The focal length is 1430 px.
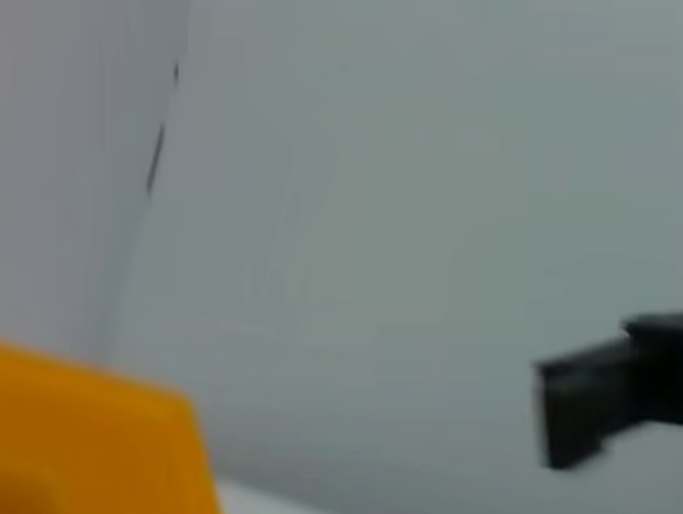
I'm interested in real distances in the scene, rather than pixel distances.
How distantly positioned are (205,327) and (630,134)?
301 millimetres

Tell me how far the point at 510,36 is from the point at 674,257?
175 millimetres

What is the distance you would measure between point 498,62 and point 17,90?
31.7 cm

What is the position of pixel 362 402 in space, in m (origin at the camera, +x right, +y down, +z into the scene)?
(0.014, 0.095, 0.930)

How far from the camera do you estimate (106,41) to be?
0.827 meters

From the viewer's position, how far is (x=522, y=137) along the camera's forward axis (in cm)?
91.0

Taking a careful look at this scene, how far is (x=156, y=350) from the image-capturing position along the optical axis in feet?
3.096

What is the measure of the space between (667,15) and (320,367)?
0.315 meters

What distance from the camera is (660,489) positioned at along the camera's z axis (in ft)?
3.009

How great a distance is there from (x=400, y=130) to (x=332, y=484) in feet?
0.775

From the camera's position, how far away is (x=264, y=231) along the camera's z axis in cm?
93.1

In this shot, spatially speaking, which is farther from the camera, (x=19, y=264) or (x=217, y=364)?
(x=217, y=364)

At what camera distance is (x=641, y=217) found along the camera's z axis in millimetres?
906

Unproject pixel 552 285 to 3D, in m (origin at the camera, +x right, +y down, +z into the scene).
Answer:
(0.135, 0.018, 0.913)

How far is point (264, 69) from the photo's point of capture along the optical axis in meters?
0.925

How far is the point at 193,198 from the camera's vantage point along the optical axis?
0.935 metres

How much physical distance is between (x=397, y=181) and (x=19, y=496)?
0.528m

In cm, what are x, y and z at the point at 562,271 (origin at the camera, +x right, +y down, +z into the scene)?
(14.1, 0.9, 91.2)

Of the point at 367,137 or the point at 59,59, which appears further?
the point at 367,137

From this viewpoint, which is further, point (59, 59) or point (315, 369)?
point (315, 369)

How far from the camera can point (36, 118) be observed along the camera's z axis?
30.40 inches
